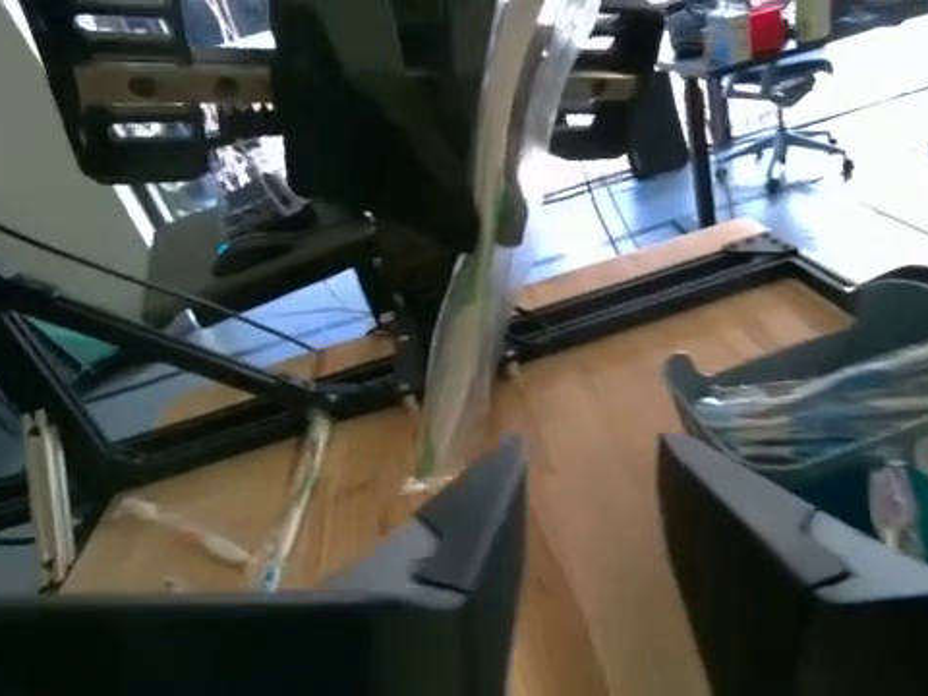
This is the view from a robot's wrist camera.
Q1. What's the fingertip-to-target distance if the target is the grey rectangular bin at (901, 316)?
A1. 421 mm

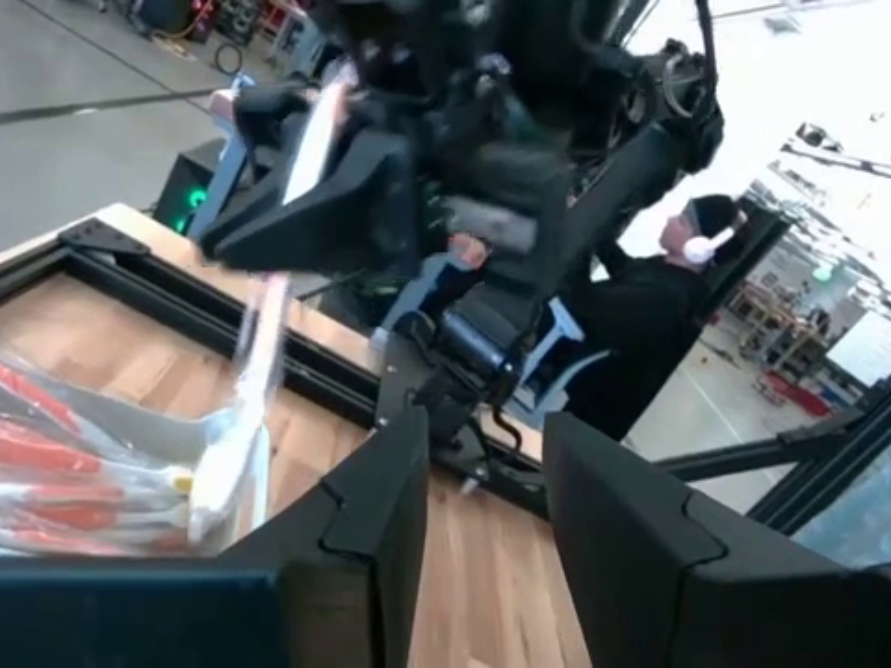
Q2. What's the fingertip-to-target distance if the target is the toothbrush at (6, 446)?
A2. 250 mm

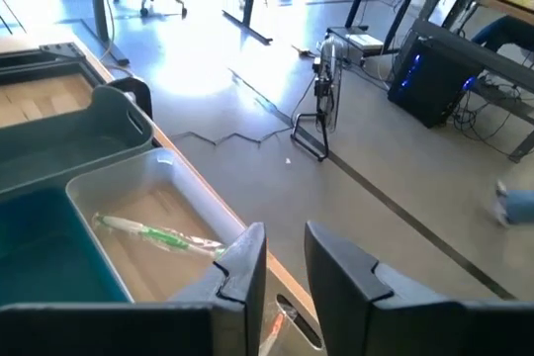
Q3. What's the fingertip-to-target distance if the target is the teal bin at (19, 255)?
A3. 354 mm

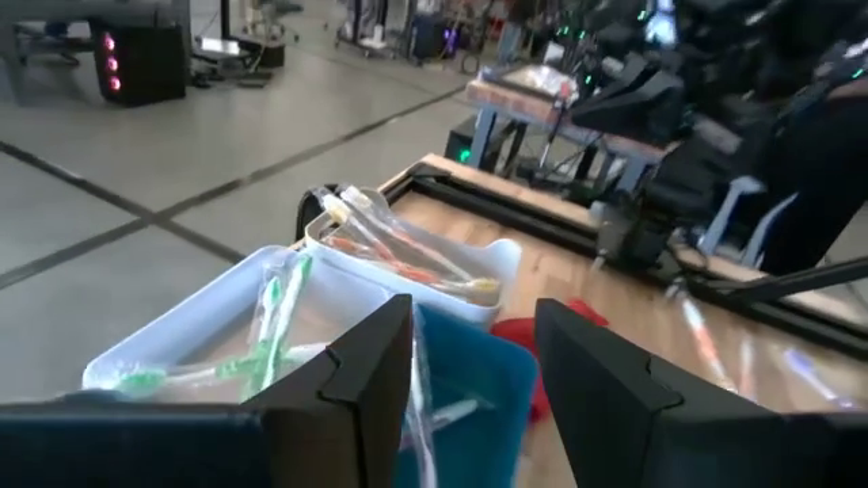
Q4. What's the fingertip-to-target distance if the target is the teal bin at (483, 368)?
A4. 274 mm

